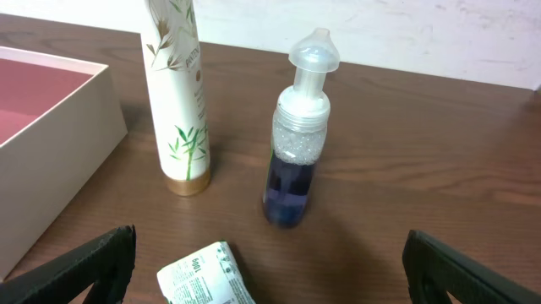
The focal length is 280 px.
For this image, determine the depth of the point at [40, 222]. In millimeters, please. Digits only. 245
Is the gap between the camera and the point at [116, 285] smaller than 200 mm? Yep.
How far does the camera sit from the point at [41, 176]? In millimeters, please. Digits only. 238
